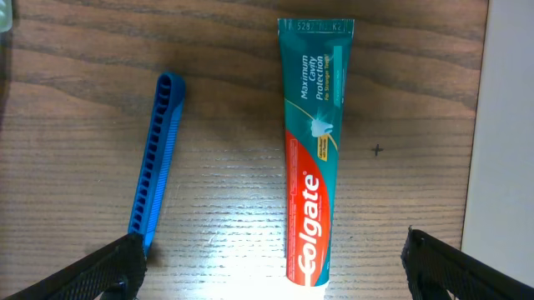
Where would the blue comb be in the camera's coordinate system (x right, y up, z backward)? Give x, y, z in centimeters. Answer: (-4.7, 1.8, -12.4)
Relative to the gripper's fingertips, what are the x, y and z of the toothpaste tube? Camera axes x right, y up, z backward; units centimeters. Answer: (2.1, 8.2, -2.3)
